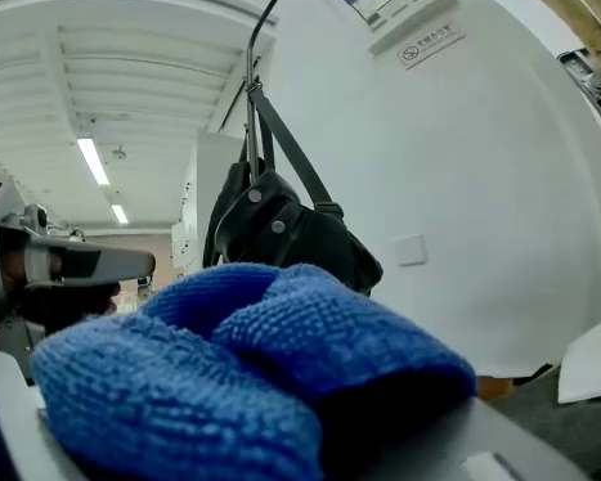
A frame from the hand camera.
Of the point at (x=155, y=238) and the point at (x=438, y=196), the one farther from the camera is the point at (x=155, y=238).
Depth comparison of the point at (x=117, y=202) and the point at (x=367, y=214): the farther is the point at (x=117, y=202).
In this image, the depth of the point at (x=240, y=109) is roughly 69 inches.
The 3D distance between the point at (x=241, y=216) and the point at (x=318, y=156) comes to 30 inches.
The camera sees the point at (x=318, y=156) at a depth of 36 inches.
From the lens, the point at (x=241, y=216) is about 10 inches away.
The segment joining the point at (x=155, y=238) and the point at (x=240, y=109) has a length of 195 inches.
